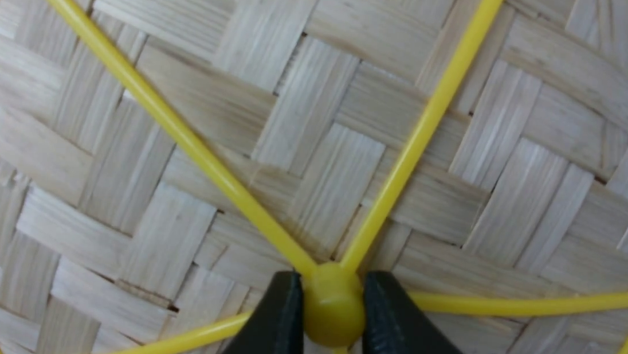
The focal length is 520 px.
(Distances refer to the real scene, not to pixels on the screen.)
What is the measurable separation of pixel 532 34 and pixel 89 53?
95 mm

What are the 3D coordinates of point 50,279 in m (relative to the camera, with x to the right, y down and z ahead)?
(-0.063, 0.025, 0.125)

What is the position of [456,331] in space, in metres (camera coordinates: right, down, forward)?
(0.035, 0.037, 0.126)

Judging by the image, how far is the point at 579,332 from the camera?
0.132m

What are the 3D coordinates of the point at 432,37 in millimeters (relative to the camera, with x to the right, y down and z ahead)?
(24, -29, 107)

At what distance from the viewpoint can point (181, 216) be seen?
121 mm

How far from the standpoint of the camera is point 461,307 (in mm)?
121

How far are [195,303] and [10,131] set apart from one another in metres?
0.058

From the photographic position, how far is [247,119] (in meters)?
0.115

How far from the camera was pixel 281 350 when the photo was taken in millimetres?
84

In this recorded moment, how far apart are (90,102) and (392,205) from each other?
0.233 feet

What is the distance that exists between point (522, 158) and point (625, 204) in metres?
0.030

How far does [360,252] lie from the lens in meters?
0.116

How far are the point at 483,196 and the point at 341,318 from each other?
0.043m

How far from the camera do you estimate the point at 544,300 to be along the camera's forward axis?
4.94 inches

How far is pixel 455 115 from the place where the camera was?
0.378ft

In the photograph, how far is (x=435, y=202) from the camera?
117 mm

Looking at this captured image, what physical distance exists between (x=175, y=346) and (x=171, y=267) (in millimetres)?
21
